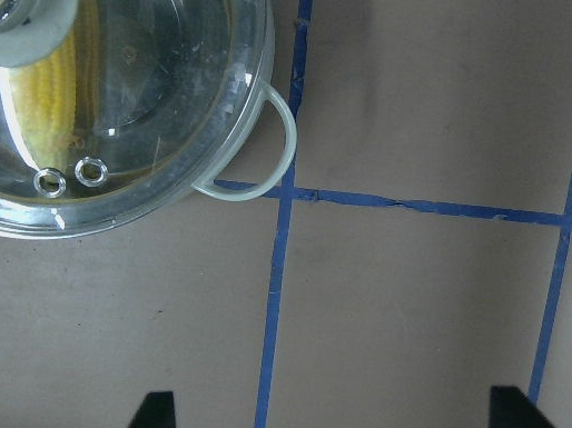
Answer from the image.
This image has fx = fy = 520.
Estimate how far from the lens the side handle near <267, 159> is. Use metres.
0.415 metres
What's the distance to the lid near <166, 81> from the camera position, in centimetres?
36.0 centimetres
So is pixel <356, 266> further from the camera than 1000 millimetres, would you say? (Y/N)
N
